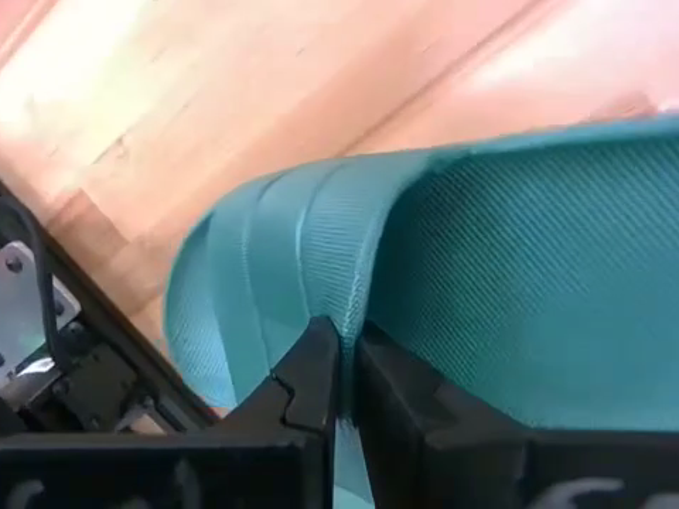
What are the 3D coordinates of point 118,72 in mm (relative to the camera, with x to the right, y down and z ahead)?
(-108, -89, 215)

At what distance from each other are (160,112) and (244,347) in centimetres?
14.1

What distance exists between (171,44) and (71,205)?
0.330 feet

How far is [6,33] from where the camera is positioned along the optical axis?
0.208 metres

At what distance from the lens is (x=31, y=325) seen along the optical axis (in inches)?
8.59

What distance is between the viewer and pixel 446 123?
0.225 meters

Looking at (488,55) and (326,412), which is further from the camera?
(488,55)

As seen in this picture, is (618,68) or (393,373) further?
(618,68)

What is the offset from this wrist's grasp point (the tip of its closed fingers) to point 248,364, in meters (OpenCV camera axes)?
(-0.029, 0.014, 0.031)

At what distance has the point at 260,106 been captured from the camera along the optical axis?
22.1 centimetres

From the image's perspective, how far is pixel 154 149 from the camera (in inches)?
8.90

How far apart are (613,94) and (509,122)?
47 millimetres

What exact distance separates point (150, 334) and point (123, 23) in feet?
0.538

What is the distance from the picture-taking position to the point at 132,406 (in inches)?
9.60

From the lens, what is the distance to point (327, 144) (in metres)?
0.227

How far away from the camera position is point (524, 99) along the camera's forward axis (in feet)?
0.727

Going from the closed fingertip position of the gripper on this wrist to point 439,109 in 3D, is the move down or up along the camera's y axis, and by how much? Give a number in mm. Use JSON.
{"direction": "up", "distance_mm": 89}

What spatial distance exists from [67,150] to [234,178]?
3.49 inches

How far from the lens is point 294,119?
223 mm

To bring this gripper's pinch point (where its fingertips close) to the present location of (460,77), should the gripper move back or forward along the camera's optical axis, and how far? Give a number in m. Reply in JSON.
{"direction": "forward", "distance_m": 0.108}

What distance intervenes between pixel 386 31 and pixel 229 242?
0.437 feet

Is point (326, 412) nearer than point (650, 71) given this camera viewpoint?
Yes

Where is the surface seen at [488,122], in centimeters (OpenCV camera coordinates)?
(7.0, -6.3, 22.5)

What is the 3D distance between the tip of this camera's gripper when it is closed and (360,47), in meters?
0.156

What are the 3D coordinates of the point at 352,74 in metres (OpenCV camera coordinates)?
(0.006, -0.085, 0.217)
